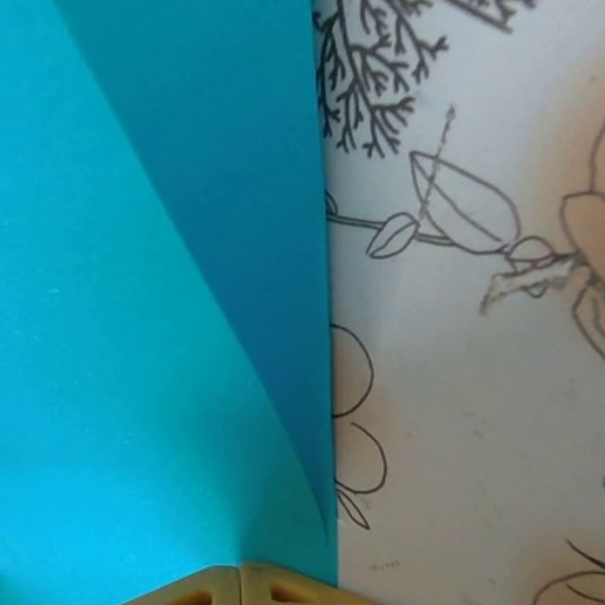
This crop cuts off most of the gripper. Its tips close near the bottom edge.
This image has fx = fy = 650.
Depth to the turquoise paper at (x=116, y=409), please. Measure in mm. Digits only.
94
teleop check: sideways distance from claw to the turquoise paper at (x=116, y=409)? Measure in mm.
left: 19
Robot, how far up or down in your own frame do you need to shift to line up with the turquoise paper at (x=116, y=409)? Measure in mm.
up: 24
